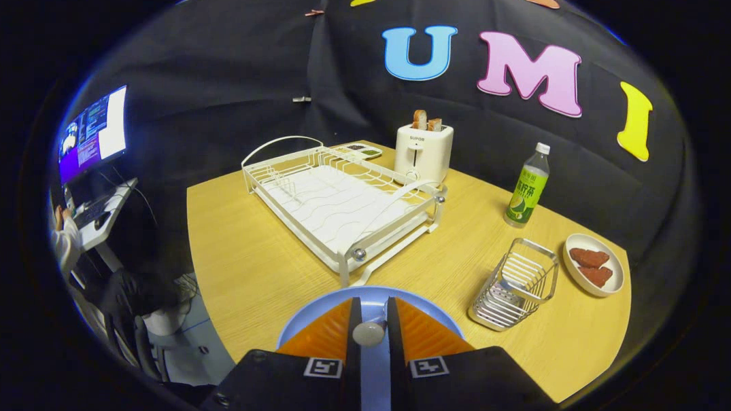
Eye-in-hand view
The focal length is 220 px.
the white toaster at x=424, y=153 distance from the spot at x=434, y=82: 40 cm
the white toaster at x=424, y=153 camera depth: 49 cm
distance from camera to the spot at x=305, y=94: 97 cm
